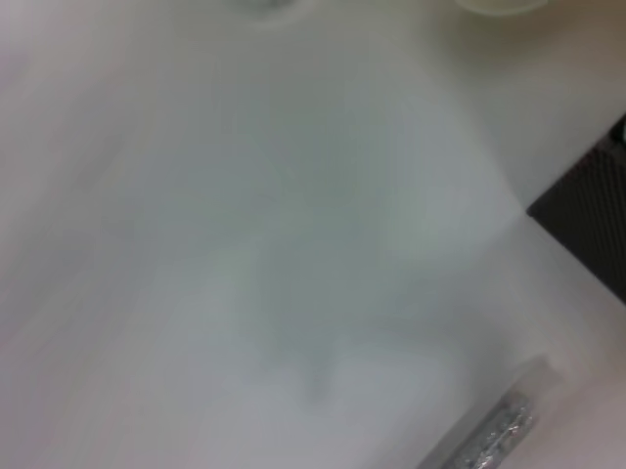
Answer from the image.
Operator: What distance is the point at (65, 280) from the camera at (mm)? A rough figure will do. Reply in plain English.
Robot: Close to 268 mm.
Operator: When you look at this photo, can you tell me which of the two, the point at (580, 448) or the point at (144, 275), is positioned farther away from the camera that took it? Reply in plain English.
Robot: The point at (144, 275) is the farther one.
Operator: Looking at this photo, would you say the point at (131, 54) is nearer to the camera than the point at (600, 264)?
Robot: Nope.
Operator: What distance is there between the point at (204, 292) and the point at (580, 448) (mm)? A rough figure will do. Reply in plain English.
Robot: It's about 162 mm.
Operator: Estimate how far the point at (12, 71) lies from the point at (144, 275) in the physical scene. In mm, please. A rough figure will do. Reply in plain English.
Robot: Around 124 mm, point to point.
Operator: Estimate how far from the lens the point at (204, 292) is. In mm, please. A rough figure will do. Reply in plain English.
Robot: I'd estimate 258 mm.
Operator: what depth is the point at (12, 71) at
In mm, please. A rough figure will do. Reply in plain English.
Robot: I'd say 290 mm.
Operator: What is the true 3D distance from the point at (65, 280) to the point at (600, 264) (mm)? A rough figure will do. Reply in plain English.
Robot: About 223 mm apart.
